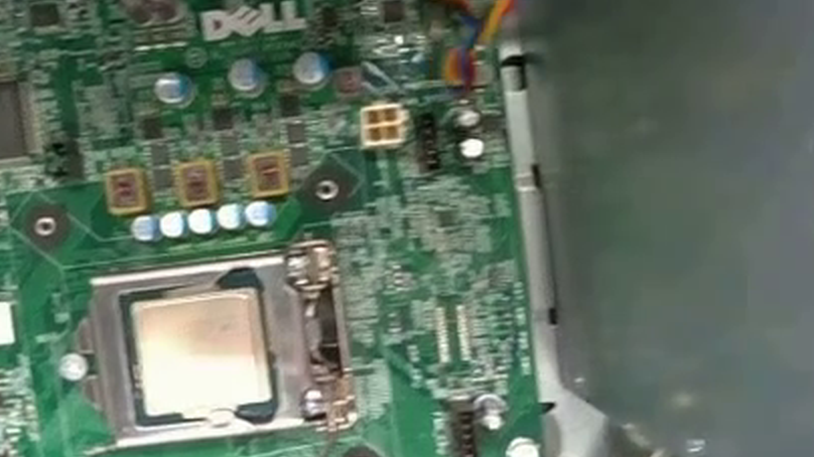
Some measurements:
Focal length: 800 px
What's the actual width across the processor socket at x=208, y=351, in centimetres? No need to be exact.
Answer:
4 centimetres, roughly.
How much length does the processor socket at x=208, y=351 have, in centimetres? No need to be exact.
Answer:
It's 7 centimetres long.
What's the depth of the processor socket at x=208, y=351 in this frame, in centimetres? No need to be exact.
Answer:
Approximately 21 centimetres.
Please tell me the depth of the green motherboard as seen from the camera. (Unit: centimetres) No need to be exact.
Answer:
The green motherboard sits about 20 centimetres away.
